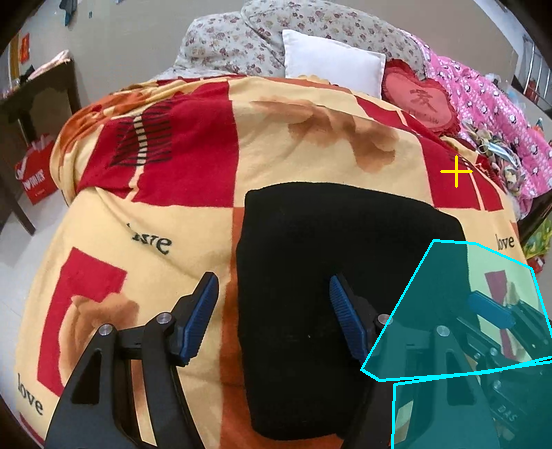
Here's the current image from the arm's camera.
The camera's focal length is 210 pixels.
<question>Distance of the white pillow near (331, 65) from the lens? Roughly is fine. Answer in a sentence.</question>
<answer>Looking through the camera, the white pillow near (331, 65) is about 55 centimeters away.</answer>
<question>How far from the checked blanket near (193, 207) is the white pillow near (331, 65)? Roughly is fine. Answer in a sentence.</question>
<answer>The segment joining the white pillow near (331, 65) and the checked blanket near (193, 207) has a length of 68 centimeters.</answer>
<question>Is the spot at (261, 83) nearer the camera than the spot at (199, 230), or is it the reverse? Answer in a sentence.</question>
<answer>Of the spot at (261, 83) and the spot at (199, 230), the shallower in depth is the spot at (199, 230).</answer>
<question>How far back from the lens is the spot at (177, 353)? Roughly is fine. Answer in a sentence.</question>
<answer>The spot at (177, 353) appears at a camera distance of 6 centimeters.</answer>
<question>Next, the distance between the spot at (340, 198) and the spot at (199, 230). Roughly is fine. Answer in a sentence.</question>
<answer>Between the spot at (340, 198) and the spot at (199, 230), the distance is 12 centimeters.</answer>
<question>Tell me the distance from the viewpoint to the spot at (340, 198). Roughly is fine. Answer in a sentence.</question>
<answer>The range from the camera to the spot at (340, 198) is 14 centimeters.</answer>
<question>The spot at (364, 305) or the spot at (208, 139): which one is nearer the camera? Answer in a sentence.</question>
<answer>Between the spot at (364, 305) and the spot at (208, 139), the one closer to the camera is the spot at (364, 305).</answer>
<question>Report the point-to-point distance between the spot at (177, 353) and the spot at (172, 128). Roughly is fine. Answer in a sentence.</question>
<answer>A straight line from the spot at (177, 353) to the spot at (172, 128) would be 25 centimeters long.</answer>
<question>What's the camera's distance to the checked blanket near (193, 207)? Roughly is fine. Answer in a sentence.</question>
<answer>The picture puts the checked blanket near (193, 207) at a depth of 20 centimeters.</answer>
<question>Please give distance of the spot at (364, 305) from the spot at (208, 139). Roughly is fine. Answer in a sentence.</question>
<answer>The segment joining the spot at (364, 305) and the spot at (208, 139) has a length of 23 centimeters.</answer>
